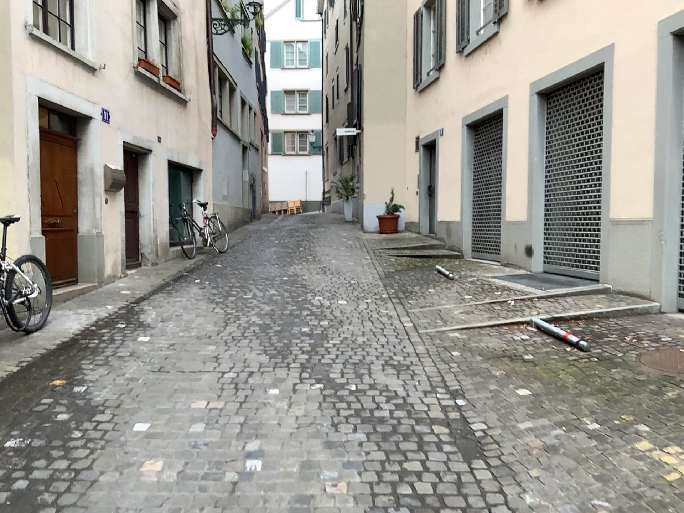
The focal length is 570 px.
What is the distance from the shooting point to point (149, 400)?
3.51 m

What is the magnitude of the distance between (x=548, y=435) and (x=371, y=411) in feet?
3.25

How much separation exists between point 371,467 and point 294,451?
41cm

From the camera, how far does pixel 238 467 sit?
9.01 ft

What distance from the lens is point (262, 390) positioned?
12.2 ft

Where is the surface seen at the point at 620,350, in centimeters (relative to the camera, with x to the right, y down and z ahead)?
(210, 69, 423)

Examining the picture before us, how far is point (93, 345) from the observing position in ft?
15.4

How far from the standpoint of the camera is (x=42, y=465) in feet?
8.96

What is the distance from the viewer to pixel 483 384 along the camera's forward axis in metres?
3.81

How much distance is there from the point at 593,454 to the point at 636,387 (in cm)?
96

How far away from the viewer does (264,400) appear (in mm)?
3557

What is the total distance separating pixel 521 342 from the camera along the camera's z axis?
4672 mm

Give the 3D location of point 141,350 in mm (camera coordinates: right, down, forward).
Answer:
(-1555, 745, 4562)

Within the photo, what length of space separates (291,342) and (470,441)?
211 centimetres

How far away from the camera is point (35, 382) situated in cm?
379

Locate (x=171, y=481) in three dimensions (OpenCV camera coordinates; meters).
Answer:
(-0.76, 1.02, 2.61)
